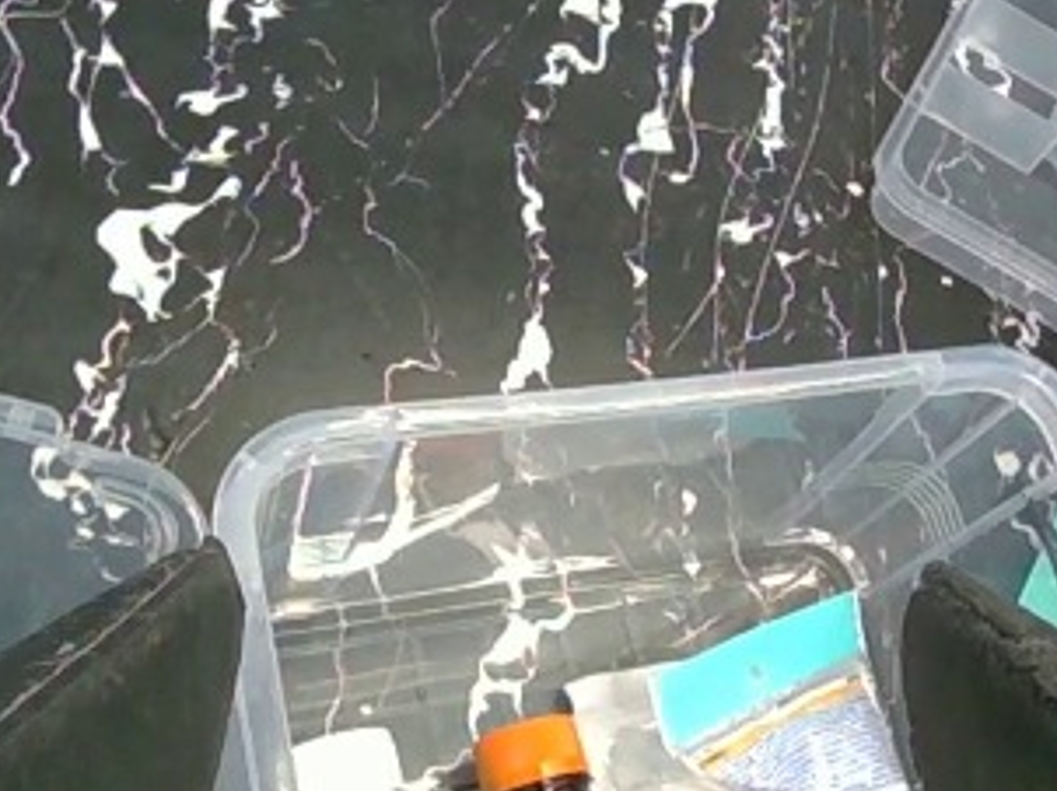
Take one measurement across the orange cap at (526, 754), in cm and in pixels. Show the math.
Real span ≈ 2.7 cm
Endpoints: (478, 767), (580, 741)
Span in the image = √((580 - 478)² + (767 - 741)²) = 105 px
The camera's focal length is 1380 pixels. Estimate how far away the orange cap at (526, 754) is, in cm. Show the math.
Distance = focal length · real span / span in the image = 1380 · 2.7 / 105 = 35.5 cm
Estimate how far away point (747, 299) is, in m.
0.480
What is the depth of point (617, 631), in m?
0.412
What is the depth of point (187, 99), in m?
0.450
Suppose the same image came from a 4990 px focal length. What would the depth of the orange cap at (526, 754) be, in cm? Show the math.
Distance = focal length · real span / span in the image = 4990 · 2.7 / 105 = 128.3 cm
